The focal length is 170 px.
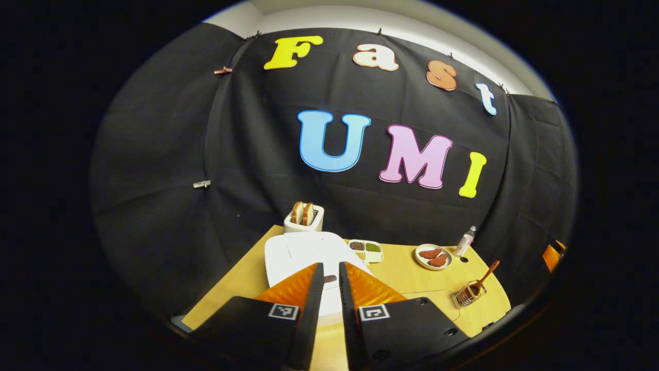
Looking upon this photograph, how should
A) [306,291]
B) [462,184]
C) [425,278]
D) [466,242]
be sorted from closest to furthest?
1. [306,291]
2. [425,278]
3. [466,242]
4. [462,184]

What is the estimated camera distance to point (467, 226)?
0.747 metres

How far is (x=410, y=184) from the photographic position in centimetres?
74.1

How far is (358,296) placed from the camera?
81 mm

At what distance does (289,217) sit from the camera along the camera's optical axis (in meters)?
0.628

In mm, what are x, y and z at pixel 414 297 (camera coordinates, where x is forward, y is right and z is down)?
(400, 290, 431)

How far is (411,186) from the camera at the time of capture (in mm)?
743

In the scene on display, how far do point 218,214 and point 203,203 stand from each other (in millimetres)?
121

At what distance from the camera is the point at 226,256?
821mm

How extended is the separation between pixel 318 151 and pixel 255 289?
0.685 metres

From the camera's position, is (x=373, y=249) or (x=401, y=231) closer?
(x=373, y=249)

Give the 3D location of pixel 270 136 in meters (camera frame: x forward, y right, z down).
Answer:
(0.727, -0.296, -0.288)

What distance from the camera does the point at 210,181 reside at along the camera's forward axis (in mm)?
723

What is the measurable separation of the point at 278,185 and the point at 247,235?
1.451 ft

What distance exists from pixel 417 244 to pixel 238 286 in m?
0.908

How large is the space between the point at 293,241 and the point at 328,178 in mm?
410

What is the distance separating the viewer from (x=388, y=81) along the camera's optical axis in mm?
608

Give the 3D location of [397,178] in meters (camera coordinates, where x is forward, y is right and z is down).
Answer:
(0.739, 0.316, -0.059)

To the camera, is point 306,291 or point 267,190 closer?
point 306,291

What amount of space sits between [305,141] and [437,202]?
758 mm

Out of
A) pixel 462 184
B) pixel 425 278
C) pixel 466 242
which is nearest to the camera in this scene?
pixel 425 278

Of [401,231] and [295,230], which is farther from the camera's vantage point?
[401,231]

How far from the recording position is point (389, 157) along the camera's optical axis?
719 mm
